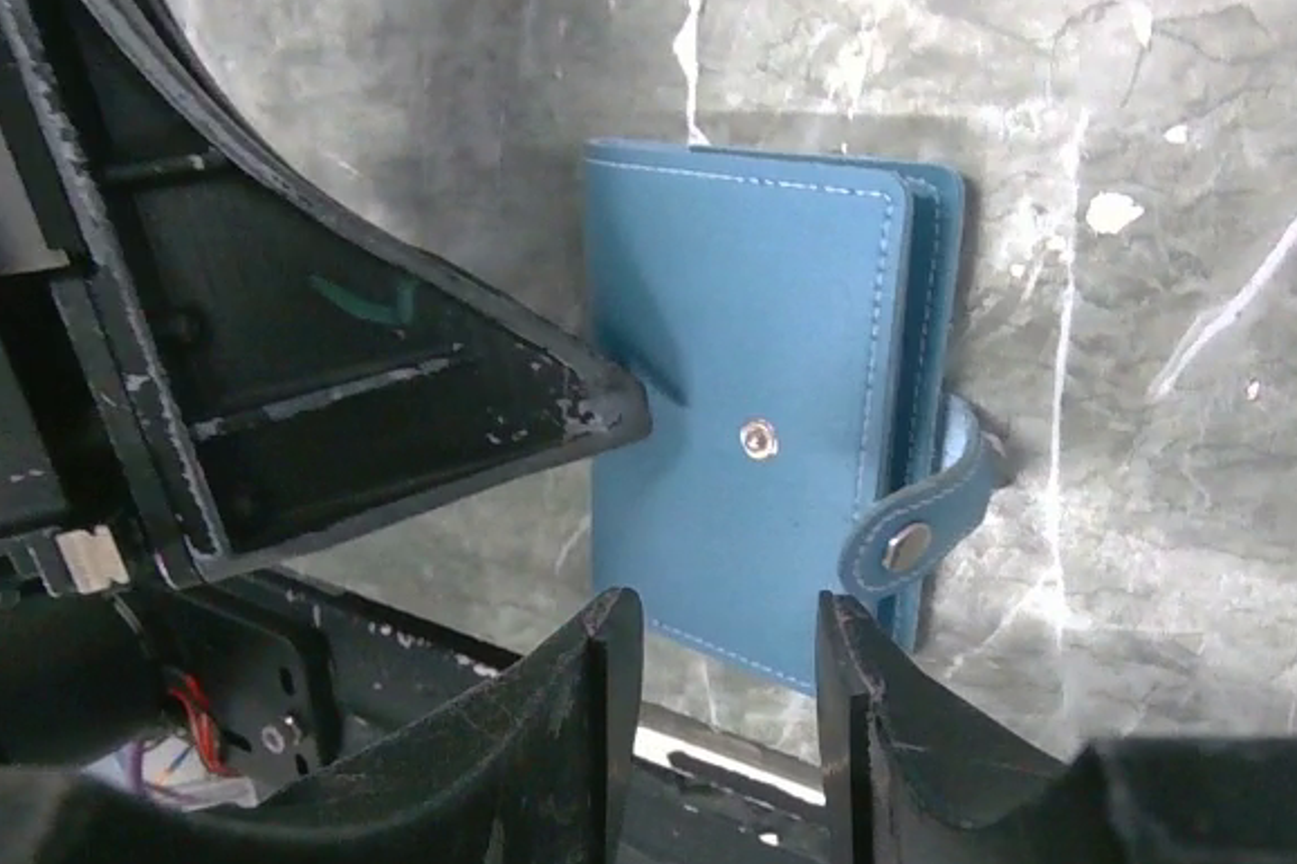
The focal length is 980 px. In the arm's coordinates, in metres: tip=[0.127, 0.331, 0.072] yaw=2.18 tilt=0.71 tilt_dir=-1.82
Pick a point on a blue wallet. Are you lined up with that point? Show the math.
Blue wallet: at (804, 485)
Where the gripper would land if lowered straight down: (852, 522)
Offset right in the image ≈ -0.011 m
Offset up in the image ≈ 0.005 m
Image right, in the arm's axes = (cos(yaw), sin(yaw)) = (cos(2.18), sin(2.18)) = (-0.572, 0.820)
Image up, in the arm's axes = (-sin(yaw), cos(yaw)) = (-0.820, -0.572)
Move = offset right * image right + offset up * image up = -0.011 * (-0.572, 0.820) + 0.005 * (-0.820, -0.572) = (0.002, -0.012) m
New position = tip + move = (0.127, 0.331) + (0.002, -0.012) = (0.129, 0.319) m
Length of the move = sqrt(0.002^2 + (-0.012)^2) = 0.012 m
Lined up (within 0.02 m)? 0.012 < 0.02, so yes
